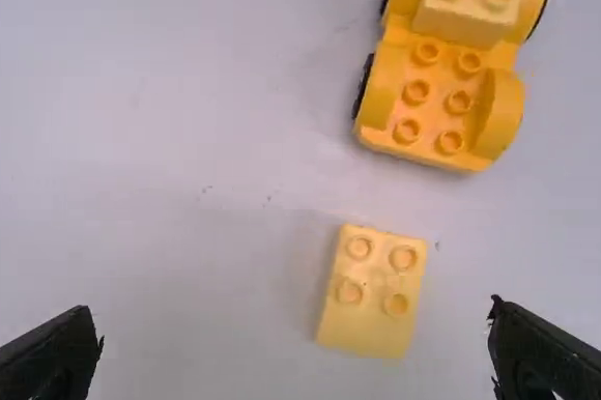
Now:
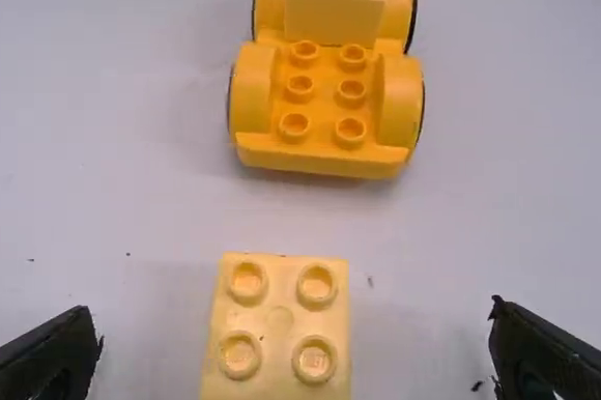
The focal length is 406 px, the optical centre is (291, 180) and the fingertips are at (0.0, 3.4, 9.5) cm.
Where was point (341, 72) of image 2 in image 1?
[455, 76]
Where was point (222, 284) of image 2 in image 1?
[342, 245]
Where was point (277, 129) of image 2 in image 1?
[394, 129]
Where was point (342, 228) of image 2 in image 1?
[425, 202]
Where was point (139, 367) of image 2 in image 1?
[275, 277]
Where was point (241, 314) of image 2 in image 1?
[353, 266]
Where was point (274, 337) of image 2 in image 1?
[372, 285]
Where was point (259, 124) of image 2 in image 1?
[381, 124]
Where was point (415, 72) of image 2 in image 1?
[519, 97]
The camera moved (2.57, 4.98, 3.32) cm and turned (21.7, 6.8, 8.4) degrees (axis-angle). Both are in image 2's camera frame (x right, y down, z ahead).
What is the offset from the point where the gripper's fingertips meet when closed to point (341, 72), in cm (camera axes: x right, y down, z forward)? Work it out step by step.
In image 1: (455, 76)
Lens distortion: small
Corrected for the turn = (455, 76) rotated by (-21.7, -6.8, -8.4) degrees = (392, 215)
Parallax in y = 215 - 72 = 143 px
Pixels from centre = 215 - 180 = 35 px
Depth = (focal length × move down - pixels from centre × move ahead) / parallax = (406 × 4.98 - 35 × 3.32) / 143 = (2021.88 - 116.2) / 143 = 1905.68 / 143 = 13.3 cm
Right of the camera = (x - centre x) × depth / focal length = (341 - 291) × 13.3 / 406 = 1.6 cm
Down from the camera = (y - centre y) × depth / focal length = (72 - 180) × 13.3 / 406 = -3.5 cm
From the fingertips = (right, down, depth) - fingertips = (1.6, -3.5, 13.3) - (0.0, 3.4, 9.5) = (1.6, -6.9, 3.8) cm
Between the fingers? no
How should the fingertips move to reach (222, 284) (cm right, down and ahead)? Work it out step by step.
In image 1: (342, 245)
Lens distortion: small
Corrected for the turn = (342, 245) rotated by (-21.7, -6.8, -8.4) degrees = (319, 414)
Parallax in y = 414 - 284 = 130 px
Pixels from centre = 414 - 180 = 234 px
Depth = (focal length × move down - pixels from centre × move ahead) / parallax = (406 × 4.98 - 234 × 3.32) / 130 = (2021.88 - 776.88) / 130 = 1245 / 130 = 9.6 cm
Right of the camera = (x - centre x) × depth / focal length = (222 - 291) × 9.6 / 406 = -1.6 cm
Down from the camera = (y - centre y) × depth / focal length = (284 - 180) × 9.6 / 406 = 2.5 cm
From the fingertips = (right, down, depth) - fingertips = (-1.6, 2.5, 9.6) - (0.0, 3.4, 9.5) = (-1.6, -0.9, 0.1) cm
Between the fingers? yes
